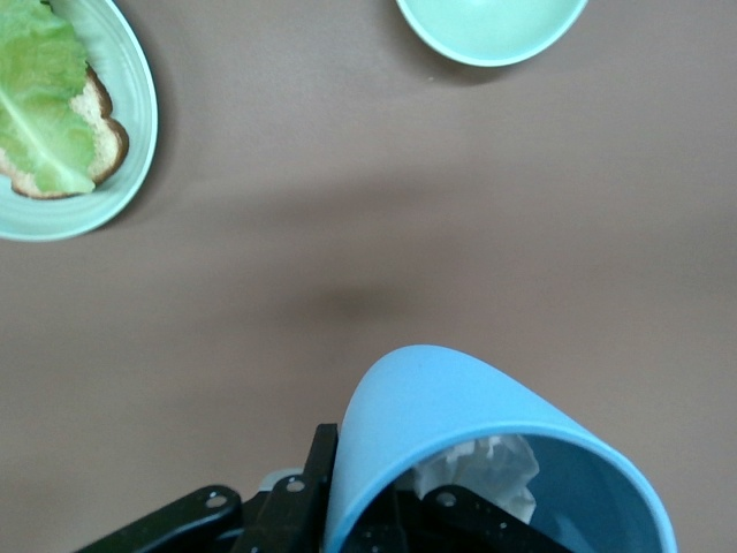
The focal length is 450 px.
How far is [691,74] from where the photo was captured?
35.1 cm

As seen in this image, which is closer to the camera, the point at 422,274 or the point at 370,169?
the point at 370,169

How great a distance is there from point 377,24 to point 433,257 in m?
0.184

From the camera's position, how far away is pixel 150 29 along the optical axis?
314 millimetres

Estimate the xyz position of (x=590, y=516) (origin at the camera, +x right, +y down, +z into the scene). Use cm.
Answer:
(6.7, 7.2, 13.5)

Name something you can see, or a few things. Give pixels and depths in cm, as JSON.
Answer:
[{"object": "cup", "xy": [461, 403], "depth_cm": 11.3}]

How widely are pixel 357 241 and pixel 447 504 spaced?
0.932 feet

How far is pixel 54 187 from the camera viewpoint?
0.292 meters

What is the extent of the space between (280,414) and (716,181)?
441 millimetres

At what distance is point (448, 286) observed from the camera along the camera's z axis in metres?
0.394

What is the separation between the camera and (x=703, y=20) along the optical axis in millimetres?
339

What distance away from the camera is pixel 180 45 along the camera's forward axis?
1.047ft

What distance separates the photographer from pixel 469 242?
1.254ft

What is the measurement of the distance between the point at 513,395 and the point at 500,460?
1.44 inches

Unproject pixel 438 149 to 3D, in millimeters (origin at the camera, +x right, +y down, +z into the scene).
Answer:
(53, -105, 356)

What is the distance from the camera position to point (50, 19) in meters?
0.280

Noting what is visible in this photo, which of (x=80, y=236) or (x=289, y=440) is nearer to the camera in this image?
(x=80, y=236)

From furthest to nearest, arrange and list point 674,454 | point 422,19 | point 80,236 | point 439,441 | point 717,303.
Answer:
point 674,454 > point 717,303 > point 80,236 > point 422,19 > point 439,441
